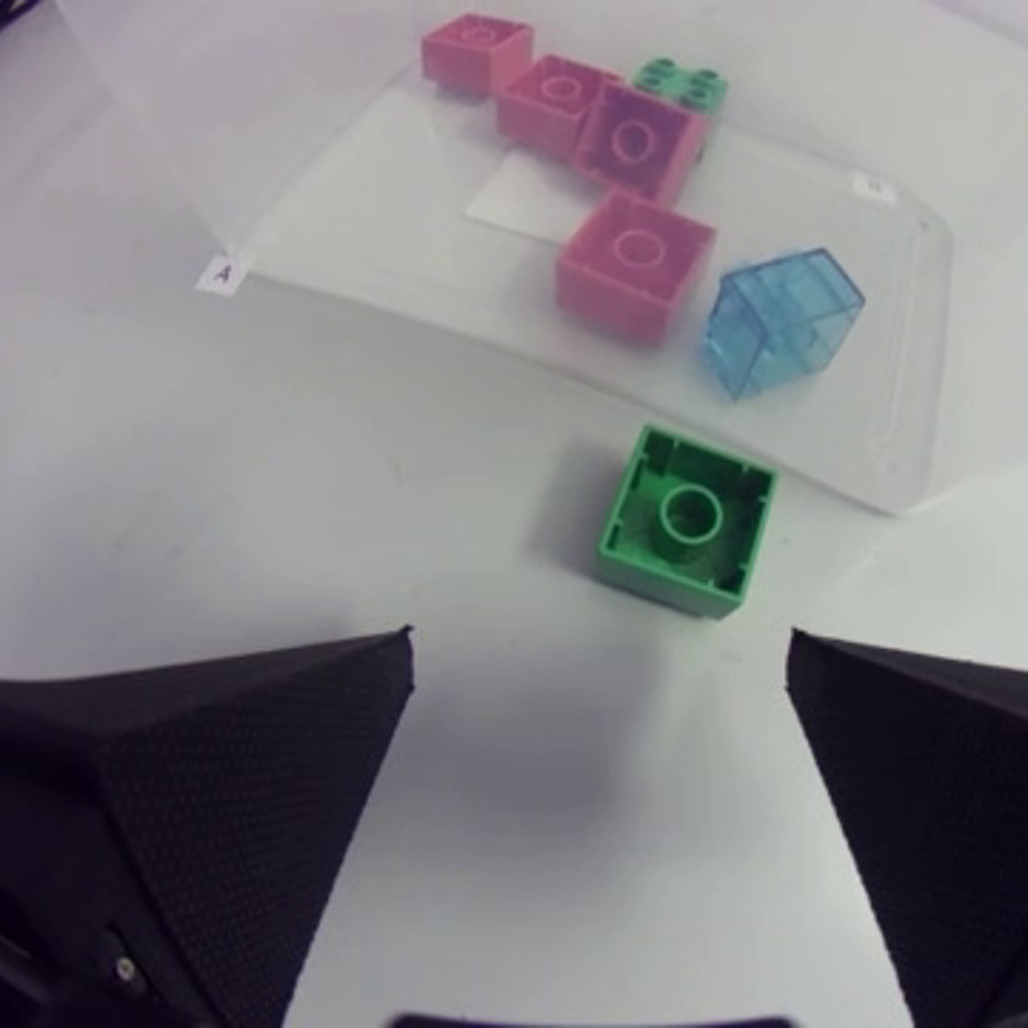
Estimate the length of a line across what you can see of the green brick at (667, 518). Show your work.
Actual size ≈ 3.3 cm
Edge pixels: (617, 500), (757, 550)
Apparent size = sqrt((757 - 617)^2 + (550 - 500)^2) = 149 px
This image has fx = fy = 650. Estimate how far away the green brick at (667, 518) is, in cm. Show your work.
Depth = focal length * actual size / apparent size = 650 * 3.3 / 149 = 14.4 cm
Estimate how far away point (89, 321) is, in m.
0.17
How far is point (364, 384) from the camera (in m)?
0.17
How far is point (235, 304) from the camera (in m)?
0.17
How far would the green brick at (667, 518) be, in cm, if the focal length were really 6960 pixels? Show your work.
Depth = focal length * actual size / apparent size = 6960 * 3.3 / 149 = 154.1 cm
